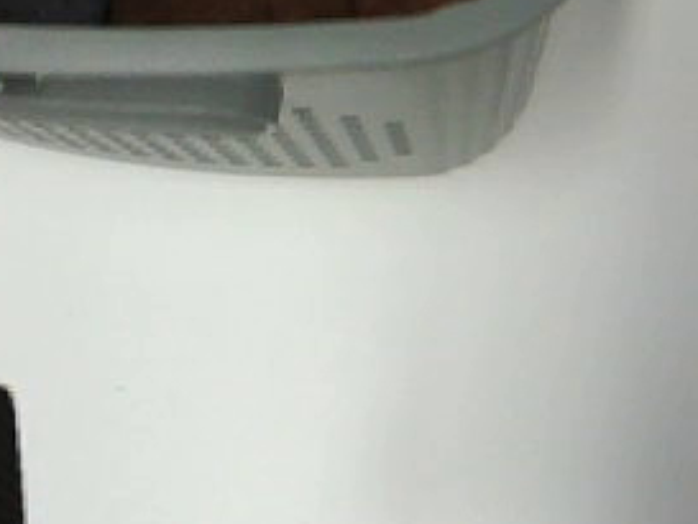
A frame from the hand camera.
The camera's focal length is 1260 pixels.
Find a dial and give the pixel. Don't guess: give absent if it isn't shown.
absent
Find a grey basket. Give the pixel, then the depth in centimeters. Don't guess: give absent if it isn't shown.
(402,103), 28.4 cm
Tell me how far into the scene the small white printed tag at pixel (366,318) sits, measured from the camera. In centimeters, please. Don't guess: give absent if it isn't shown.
absent
